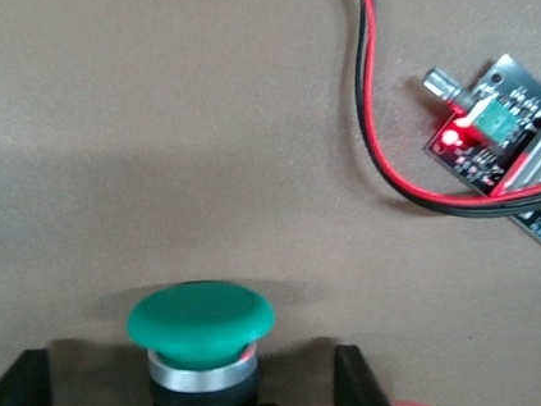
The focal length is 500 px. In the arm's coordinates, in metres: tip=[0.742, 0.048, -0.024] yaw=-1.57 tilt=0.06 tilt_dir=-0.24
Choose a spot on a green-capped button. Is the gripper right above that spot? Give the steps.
Green-capped button: pixel (200, 325)
Where the gripper would land: (194, 359)
Error right in the picture ≈ 0.004 m
Error up in the picture ≈ 0.025 m
Picture right, in the arm's axes = (cos(yaw), sin(yaw)) = (cos(-1.57), sin(-1.57)) = (0.001, -1.000)
Picture up, in the arm's axes = (-sin(yaw), cos(yaw)) = (1.000, 0.001)
Move = error right × picture right + error up × picture up = 0.004 × (0.001, -1.000) + 0.025 × (1.000, 0.001) = (0.025, -0.004) m
Goal = tip + move = (0.742, 0.048) + (0.025, -0.004) = (0.767, 0.044) m
Length of the move = √(0.025² + (-0.004)²) = 0.025 m
Lined up (within 0.02 m)? 0.025 ≥ 0.02, so no
